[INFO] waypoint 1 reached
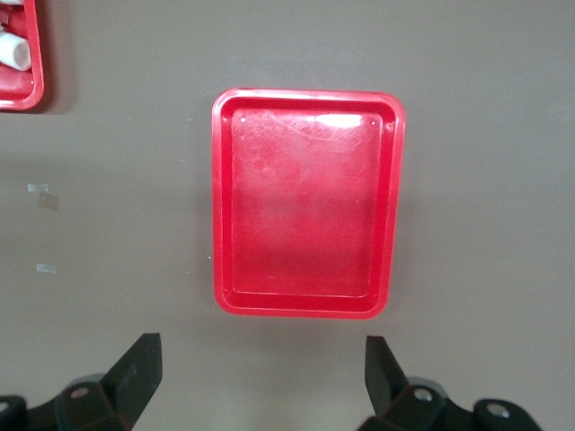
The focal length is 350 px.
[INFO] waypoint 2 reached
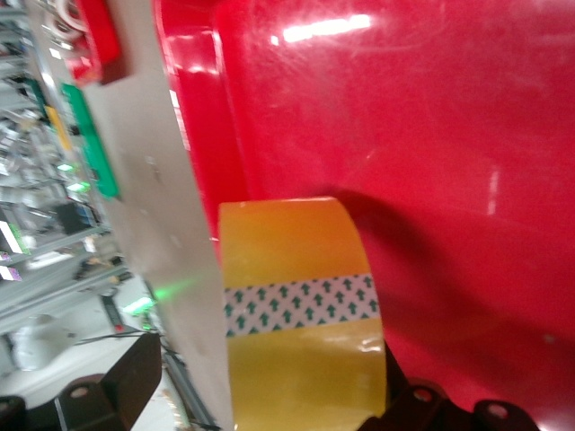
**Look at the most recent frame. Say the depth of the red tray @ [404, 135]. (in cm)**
12.7 cm.

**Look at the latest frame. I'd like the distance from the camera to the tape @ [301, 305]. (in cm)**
10.9 cm.

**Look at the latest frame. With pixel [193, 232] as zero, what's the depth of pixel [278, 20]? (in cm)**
-27.4 cm.

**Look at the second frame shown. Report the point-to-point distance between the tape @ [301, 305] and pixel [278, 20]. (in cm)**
12.9 cm.

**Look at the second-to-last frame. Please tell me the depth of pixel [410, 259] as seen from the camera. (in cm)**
54.1 cm.

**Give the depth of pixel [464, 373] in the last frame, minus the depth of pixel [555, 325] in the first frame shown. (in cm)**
-41.4 cm.

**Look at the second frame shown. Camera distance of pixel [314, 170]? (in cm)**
17.9 cm.

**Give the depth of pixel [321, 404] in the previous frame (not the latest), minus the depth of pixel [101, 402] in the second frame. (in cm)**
50.0 cm.

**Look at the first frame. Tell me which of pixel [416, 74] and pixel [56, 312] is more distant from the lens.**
Pixel [56, 312].

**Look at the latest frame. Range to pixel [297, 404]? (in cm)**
10.7 cm.

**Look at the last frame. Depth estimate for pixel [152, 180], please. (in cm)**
52.8 cm.

